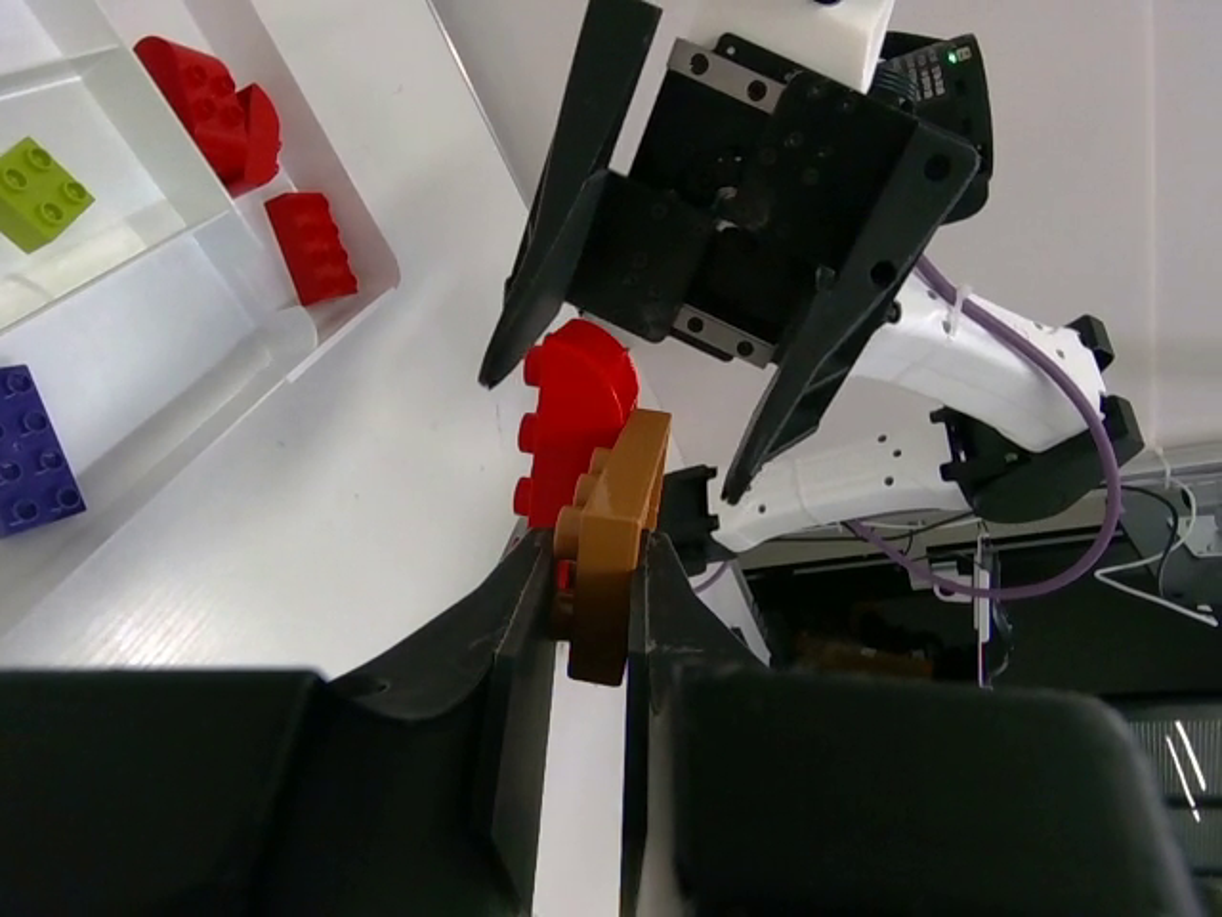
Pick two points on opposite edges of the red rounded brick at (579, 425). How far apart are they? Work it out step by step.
Real span ~ 2.3 cm
Opposite edges: (521, 421), (624, 429)
Span in pixels = sqrt((624 - 521)**2 + (429 - 421)**2) = 103 px
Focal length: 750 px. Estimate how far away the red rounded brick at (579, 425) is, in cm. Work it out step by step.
Depth = focal length * real span / span in pixels = 750 * 2.3 / 103 = 16.7 cm
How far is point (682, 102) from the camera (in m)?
0.247
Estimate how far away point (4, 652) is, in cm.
28.4
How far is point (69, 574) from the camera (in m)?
0.309
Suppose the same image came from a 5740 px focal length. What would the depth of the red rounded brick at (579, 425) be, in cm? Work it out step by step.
Depth = focal length * real span / span in pixels = 5740 * 2.3 / 103 = 128.2 cm
